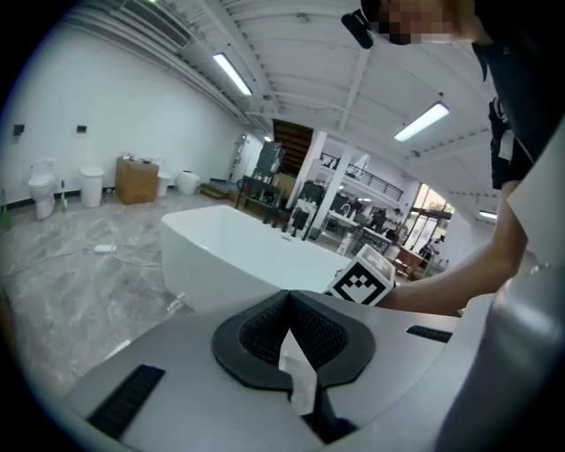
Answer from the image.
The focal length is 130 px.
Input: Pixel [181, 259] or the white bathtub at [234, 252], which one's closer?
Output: pixel [181, 259]
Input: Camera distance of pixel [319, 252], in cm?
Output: 111.2 cm
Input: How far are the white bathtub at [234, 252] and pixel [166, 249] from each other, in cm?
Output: 65.1 cm
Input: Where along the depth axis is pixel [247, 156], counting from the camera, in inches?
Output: 194.5 in
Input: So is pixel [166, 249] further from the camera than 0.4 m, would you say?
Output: yes
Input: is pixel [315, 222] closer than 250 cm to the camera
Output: no
